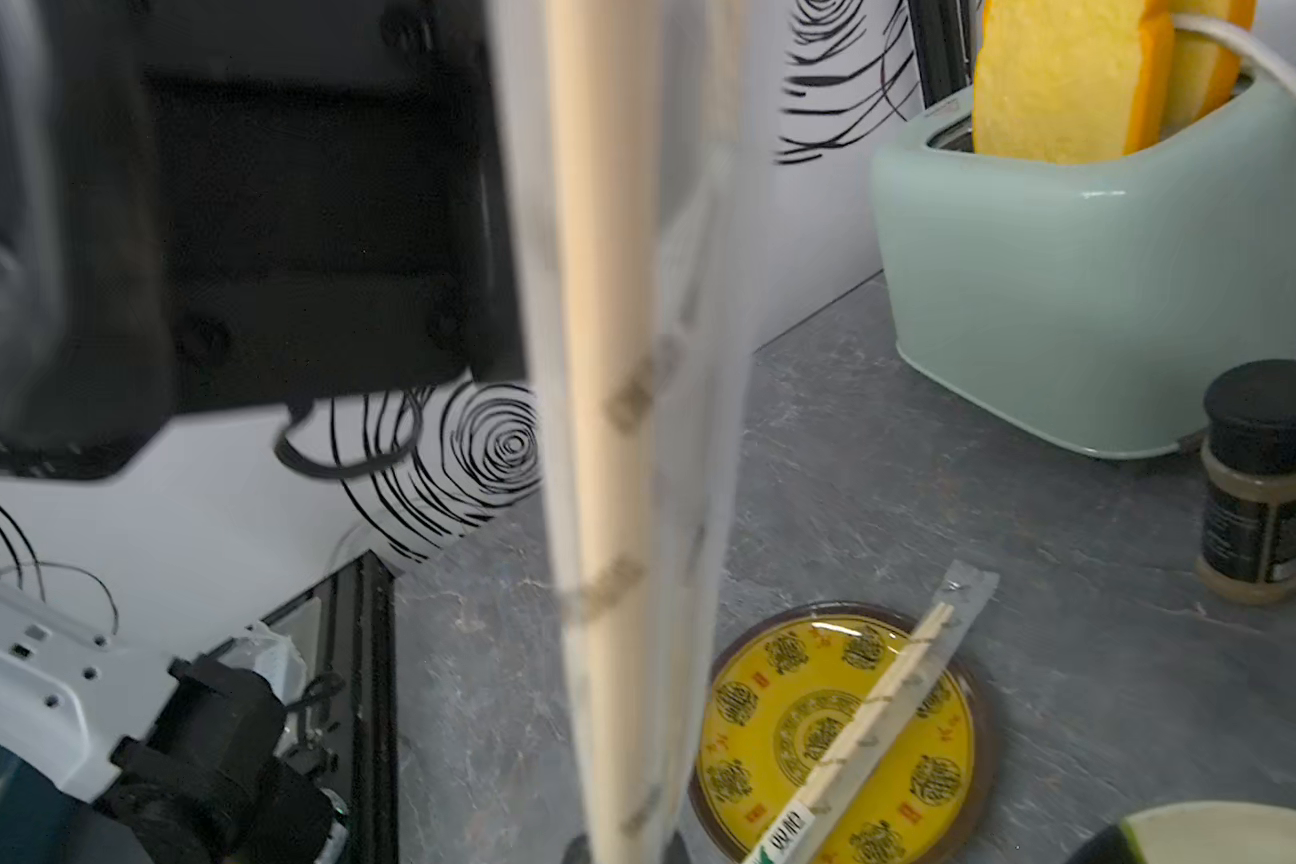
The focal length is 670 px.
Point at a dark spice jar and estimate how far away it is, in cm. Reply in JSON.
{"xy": [1276, 404], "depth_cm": 25.6}
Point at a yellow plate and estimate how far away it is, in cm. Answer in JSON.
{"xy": [796, 675], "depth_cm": 38.4}
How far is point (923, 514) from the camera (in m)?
0.430
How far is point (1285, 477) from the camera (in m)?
0.264
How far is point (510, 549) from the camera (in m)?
0.601
